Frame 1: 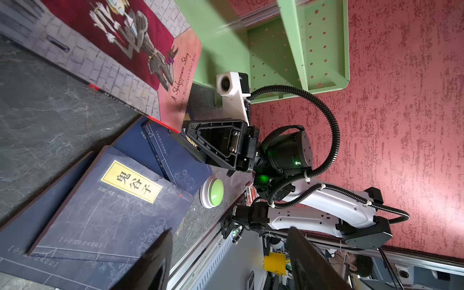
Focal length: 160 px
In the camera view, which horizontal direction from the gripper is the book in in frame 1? left
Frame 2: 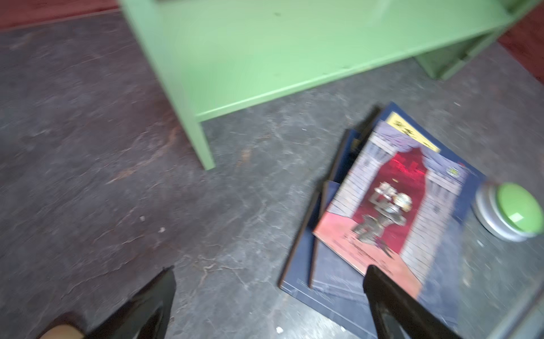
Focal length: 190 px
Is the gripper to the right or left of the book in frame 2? left
